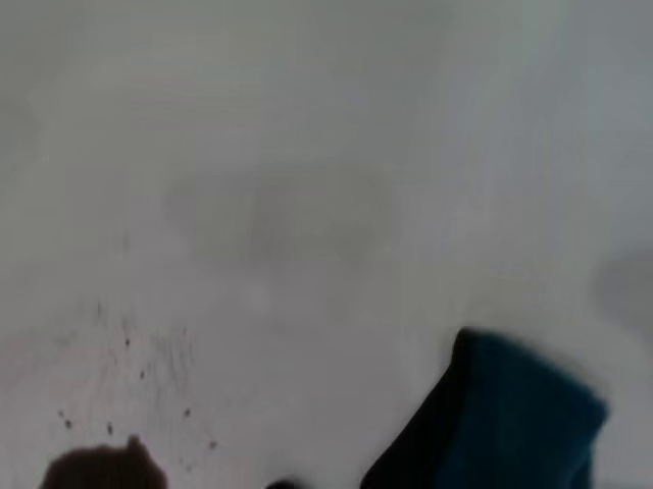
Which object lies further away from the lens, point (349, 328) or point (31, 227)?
point (31, 227)
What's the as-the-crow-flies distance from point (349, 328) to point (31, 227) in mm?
approx. 162 mm
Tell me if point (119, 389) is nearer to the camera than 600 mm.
yes
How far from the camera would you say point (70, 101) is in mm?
approx. 322 mm
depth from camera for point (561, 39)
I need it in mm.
approx. 277 mm
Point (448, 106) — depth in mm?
approx. 282 mm
